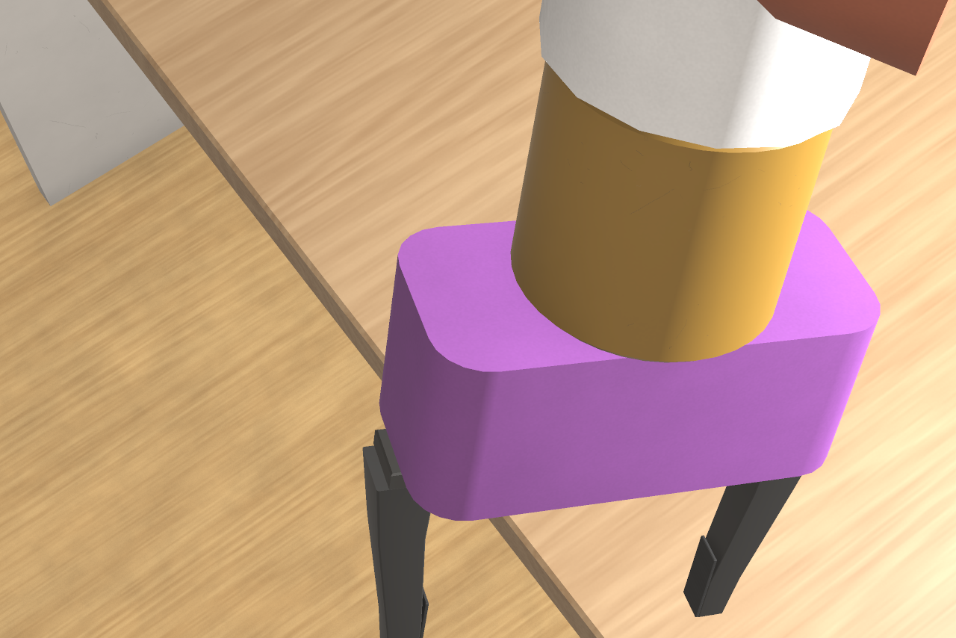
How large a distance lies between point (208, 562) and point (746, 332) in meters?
1.05

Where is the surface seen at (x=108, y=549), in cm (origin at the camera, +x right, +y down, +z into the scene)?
(-30.7, 19.2, 140.2)

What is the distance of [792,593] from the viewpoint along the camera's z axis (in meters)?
0.66

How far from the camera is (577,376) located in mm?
400

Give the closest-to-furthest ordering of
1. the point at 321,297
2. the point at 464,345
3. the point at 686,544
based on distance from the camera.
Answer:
the point at 464,345, the point at 686,544, the point at 321,297

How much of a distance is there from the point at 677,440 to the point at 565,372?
45 mm

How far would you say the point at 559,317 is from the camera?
39.9 cm

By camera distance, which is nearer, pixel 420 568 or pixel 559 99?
pixel 559 99

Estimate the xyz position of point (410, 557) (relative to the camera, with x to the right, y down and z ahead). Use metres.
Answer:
(-0.018, 0.065, 0.460)

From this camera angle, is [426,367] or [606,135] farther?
[426,367]

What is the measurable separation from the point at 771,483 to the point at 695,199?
14.5cm

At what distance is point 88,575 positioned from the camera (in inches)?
54.82

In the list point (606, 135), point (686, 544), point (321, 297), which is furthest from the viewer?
point (321, 297)

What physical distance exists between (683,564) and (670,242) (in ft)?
1.03

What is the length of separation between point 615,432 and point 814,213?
339mm

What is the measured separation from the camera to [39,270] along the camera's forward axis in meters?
1.51

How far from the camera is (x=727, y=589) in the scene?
20.35 inches

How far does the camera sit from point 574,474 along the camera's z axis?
1.390ft

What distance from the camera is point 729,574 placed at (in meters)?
0.51

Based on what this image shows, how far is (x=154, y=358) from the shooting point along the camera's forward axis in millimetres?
1473

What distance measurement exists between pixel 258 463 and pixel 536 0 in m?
0.74

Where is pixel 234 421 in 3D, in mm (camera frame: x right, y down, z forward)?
(-210, 88, 1449)
